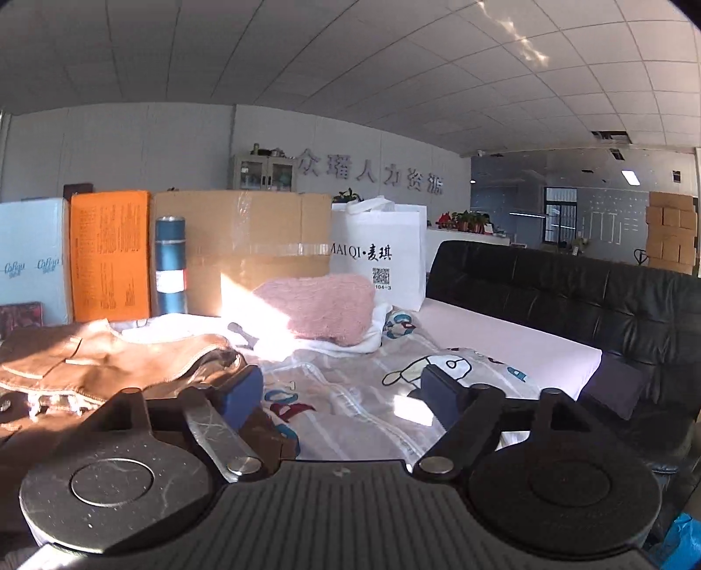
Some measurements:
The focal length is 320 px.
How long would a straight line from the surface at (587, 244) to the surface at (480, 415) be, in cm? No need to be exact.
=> 643 centimetres.
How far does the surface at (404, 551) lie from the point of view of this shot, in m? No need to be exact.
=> 0.04 metres.
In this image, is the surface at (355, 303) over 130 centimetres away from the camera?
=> No.
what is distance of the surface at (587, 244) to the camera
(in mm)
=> 4612 millimetres.
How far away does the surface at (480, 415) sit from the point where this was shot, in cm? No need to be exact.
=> 8 centimetres.
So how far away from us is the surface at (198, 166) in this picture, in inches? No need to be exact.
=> 146 inches.
